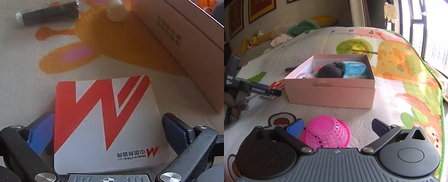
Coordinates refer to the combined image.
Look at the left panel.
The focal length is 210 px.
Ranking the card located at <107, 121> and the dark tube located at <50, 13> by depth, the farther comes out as the dark tube.
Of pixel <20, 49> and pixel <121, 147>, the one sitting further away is pixel <20, 49>.
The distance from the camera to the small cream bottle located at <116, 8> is 25.7 cm.
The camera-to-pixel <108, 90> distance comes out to 15.3 cm.
